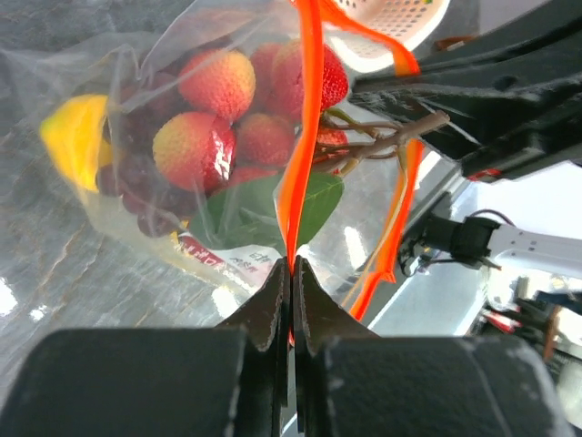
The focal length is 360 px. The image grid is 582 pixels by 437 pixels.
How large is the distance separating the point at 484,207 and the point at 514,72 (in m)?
0.866

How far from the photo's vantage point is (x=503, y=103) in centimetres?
17.7

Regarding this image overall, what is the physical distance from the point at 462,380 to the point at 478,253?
633 mm

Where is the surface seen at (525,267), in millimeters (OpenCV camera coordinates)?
(349, 72, 539)

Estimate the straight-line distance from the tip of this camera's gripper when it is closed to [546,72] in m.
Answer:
0.136

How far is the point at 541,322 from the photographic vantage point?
3130 millimetres

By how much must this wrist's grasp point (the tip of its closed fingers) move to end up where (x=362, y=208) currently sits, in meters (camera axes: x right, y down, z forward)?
(0.102, -0.035, 0.394)

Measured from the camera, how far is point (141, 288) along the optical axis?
12.92 inches

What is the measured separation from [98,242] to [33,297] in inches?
2.36

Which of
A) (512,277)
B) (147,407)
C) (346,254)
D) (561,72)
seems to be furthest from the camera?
(512,277)

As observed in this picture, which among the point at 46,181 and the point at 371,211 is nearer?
the point at 46,181

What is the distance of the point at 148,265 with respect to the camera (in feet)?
1.076

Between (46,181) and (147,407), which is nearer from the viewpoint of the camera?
(147,407)

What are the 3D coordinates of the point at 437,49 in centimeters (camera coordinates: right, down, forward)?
(23.2, -27.9, 58.0)

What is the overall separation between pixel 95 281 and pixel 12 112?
140 millimetres

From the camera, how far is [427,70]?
0.612ft

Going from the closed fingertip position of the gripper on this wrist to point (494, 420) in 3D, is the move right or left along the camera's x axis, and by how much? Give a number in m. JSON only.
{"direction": "right", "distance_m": 0.018}

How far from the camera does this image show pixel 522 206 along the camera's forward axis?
34.23 inches

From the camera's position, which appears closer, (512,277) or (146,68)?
(146,68)

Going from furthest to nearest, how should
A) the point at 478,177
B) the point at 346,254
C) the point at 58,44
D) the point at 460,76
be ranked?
1. the point at 346,254
2. the point at 58,44
3. the point at 478,177
4. the point at 460,76

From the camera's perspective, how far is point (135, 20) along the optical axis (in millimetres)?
271

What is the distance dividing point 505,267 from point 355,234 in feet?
0.839

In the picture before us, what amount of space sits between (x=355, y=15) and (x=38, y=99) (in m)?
0.342

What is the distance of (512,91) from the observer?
0.522 ft

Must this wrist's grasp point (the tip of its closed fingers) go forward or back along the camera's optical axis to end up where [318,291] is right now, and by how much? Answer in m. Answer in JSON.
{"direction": "back", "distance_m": 0.042}

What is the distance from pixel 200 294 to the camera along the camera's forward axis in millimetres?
376

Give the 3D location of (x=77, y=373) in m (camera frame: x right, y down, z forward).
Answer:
(-0.019, 0.014, 0.031)
